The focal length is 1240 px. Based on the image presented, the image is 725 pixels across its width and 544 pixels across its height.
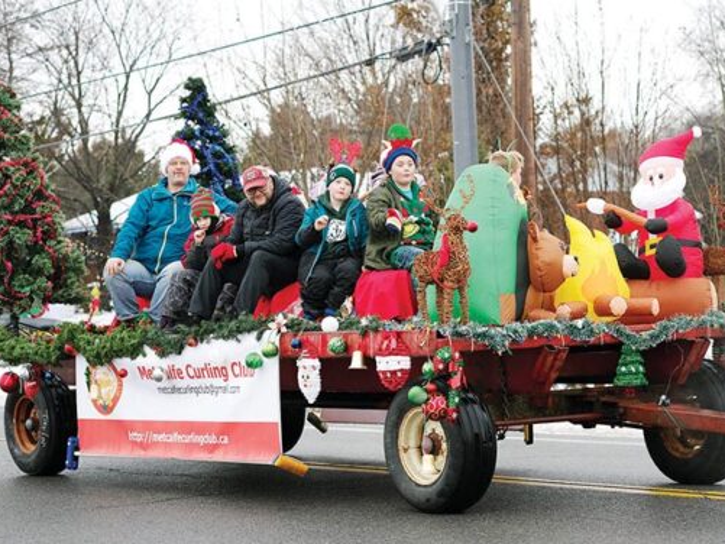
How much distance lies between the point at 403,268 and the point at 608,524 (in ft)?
6.85

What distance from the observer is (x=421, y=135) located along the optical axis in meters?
21.1

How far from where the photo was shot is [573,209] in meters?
18.8

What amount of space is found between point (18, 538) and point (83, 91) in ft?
106

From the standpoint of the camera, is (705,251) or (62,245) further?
(62,245)

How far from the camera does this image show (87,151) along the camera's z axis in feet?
126

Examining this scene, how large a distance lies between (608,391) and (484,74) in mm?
10180

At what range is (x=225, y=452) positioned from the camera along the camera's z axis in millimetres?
8461

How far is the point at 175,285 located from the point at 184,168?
162cm

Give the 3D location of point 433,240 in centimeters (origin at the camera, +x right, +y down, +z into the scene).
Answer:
(49, -21, 850)

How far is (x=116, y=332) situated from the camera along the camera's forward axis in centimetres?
931

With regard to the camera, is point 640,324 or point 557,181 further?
point 557,181

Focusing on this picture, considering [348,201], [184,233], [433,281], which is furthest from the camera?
[184,233]

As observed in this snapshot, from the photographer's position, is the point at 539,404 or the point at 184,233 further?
the point at 184,233

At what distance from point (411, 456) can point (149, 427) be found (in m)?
2.50

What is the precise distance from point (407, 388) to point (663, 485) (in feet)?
7.42

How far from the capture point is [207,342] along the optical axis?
8.55 m

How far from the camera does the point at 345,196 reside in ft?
27.9

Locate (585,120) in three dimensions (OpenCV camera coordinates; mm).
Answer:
(3421, -2321, 19091)

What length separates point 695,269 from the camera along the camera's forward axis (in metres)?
8.14

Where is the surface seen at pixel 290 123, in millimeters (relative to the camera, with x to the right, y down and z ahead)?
(-1339, -2745, 22974)

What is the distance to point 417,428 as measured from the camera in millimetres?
7480

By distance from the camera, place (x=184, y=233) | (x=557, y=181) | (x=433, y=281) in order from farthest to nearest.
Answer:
(x=557, y=181) > (x=184, y=233) > (x=433, y=281)
